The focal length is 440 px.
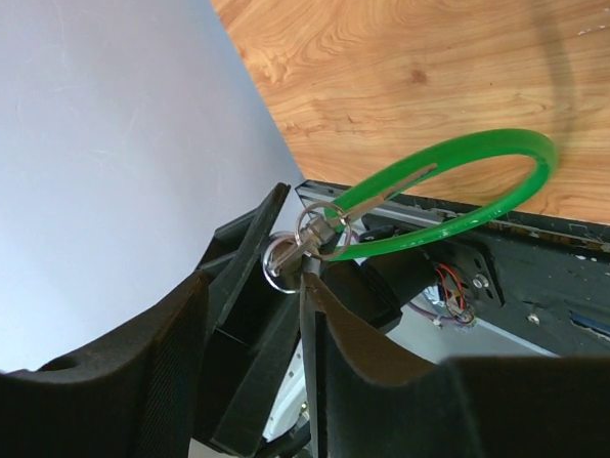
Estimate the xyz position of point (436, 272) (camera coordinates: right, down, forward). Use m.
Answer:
(0.135, 0.045, 0.468)

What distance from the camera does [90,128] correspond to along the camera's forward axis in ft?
1.976

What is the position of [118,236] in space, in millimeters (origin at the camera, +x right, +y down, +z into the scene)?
(-282, 11, 643)

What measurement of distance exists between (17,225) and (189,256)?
0.247 meters

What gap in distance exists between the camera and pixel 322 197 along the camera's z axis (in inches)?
26.19

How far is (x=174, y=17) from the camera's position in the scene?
0.620m

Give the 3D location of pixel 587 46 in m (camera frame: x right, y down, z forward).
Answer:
(0.139, -0.090, 0.226)

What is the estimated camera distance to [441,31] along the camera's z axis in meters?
0.294

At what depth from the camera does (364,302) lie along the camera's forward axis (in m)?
0.428

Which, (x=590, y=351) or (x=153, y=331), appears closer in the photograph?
(x=153, y=331)

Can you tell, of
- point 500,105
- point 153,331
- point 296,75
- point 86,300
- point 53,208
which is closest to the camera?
point 153,331

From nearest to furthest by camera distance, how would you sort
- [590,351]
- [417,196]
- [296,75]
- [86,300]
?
[590,351] < [417,196] < [296,75] < [86,300]

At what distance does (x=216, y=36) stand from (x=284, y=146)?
19.6cm

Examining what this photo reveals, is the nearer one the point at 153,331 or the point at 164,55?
the point at 153,331

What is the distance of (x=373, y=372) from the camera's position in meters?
0.067

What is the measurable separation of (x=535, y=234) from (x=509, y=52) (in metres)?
0.147

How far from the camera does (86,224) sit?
24.51 inches

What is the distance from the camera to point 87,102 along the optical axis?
1.951ft

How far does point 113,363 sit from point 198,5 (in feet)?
2.193

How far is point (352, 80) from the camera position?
416 millimetres

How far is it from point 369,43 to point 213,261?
239 mm

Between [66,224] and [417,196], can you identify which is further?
[66,224]

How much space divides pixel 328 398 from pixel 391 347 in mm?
15
